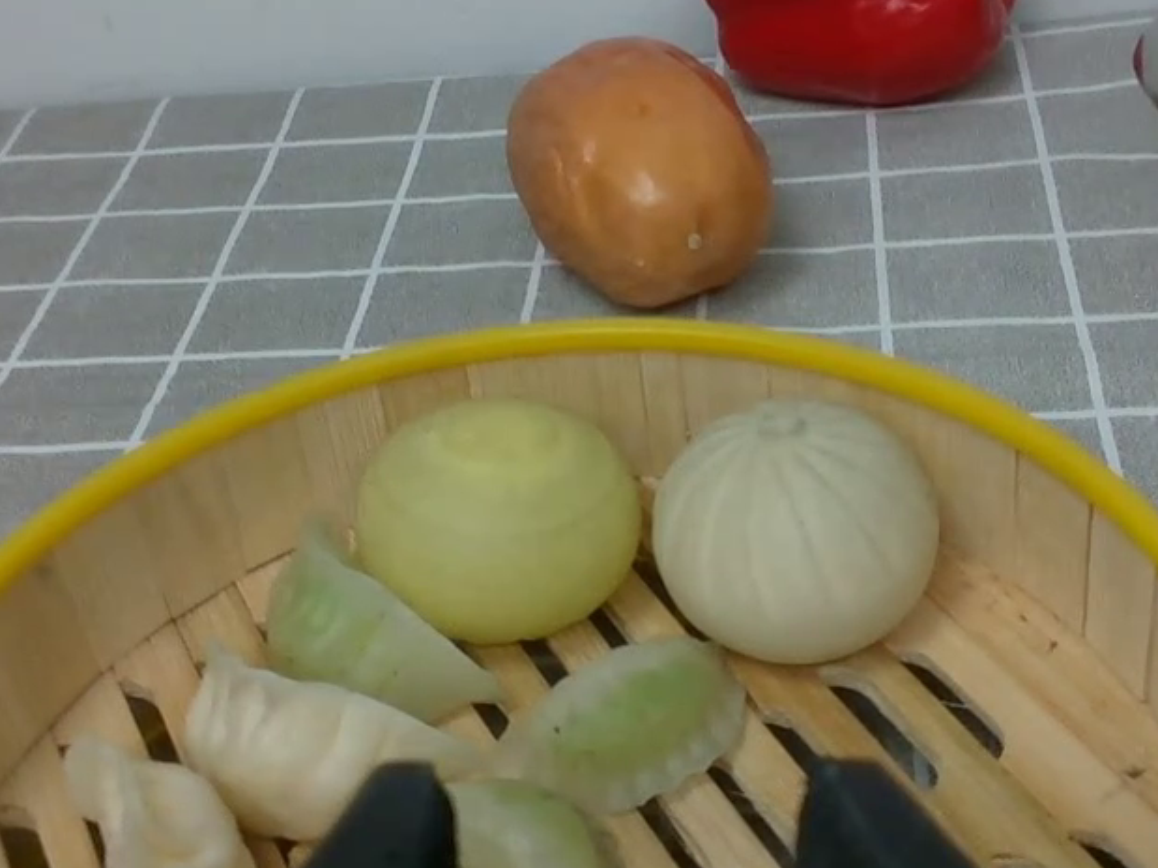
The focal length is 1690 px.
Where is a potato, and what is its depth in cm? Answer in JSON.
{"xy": [633, 146], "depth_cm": 40.9}
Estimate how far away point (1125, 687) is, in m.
0.29
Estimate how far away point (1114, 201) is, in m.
0.45
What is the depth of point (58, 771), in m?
0.30
